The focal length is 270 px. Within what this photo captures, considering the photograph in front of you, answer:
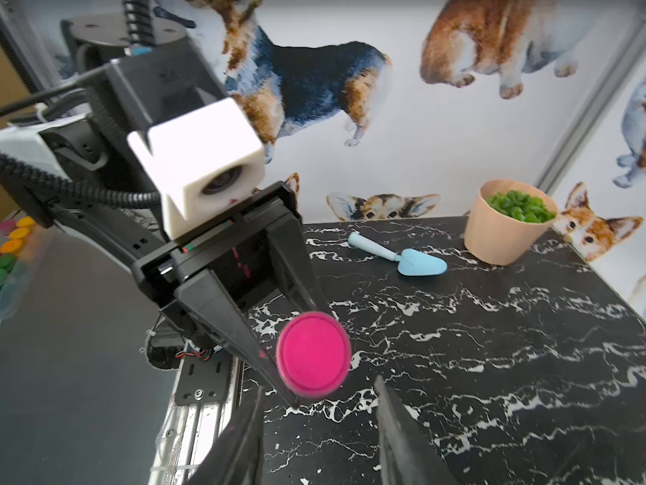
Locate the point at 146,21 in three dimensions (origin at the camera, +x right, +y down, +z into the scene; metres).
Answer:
(-0.067, -0.078, 0.103)

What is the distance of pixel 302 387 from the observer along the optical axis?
0.104 m

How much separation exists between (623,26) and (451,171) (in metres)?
0.336

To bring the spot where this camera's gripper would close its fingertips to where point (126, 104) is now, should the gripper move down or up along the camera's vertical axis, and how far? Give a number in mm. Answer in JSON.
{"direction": "up", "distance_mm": 90}

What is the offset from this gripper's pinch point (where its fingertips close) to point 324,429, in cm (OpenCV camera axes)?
(0.1, 18.2, 26.7)

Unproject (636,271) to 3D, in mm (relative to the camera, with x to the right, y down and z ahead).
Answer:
(603, 52, 523)

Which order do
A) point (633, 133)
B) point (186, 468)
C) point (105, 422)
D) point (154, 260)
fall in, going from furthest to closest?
point (633, 133)
point (105, 422)
point (186, 468)
point (154, 260)

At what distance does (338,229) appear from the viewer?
0.621 m

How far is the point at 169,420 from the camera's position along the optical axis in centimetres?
36.0

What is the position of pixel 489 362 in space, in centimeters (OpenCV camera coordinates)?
(26.1, 17.5, 42.3)

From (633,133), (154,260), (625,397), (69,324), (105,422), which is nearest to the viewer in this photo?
(154,260)

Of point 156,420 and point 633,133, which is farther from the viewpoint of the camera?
point 633,133

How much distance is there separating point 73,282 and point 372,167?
63.5 cm

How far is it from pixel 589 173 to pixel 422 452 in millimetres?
773

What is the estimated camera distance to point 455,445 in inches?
13.79

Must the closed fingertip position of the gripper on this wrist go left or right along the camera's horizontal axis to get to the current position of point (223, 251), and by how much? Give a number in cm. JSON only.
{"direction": "left", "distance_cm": 5.3}

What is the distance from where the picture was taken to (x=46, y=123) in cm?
20.3

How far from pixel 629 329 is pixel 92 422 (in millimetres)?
846

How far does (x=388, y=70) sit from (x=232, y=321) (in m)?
0.508

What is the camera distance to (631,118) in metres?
0.506

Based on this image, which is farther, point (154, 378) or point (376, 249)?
point (376, 249)

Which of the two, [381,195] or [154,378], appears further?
[381,195]

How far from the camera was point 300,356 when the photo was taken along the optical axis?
0.109 meters

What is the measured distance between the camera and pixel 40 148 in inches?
7.53

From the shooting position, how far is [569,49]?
19.49 inches

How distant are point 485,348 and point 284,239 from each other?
1.423ft

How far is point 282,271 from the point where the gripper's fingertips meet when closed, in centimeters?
8.3
